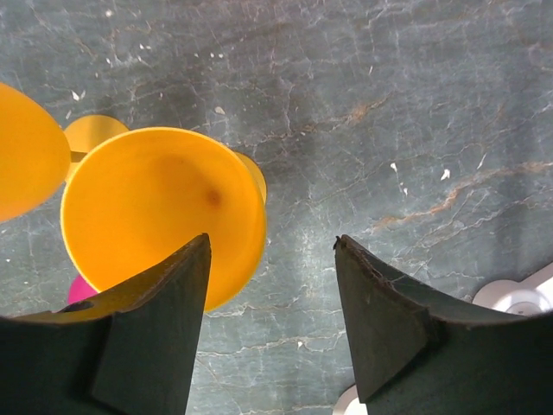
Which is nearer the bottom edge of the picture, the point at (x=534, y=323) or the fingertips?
the point at (x=534, y=323)
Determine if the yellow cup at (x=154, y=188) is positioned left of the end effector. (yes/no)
yes
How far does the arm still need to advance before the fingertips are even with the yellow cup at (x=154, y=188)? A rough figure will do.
2 inches
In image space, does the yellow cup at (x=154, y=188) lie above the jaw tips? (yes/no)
yes
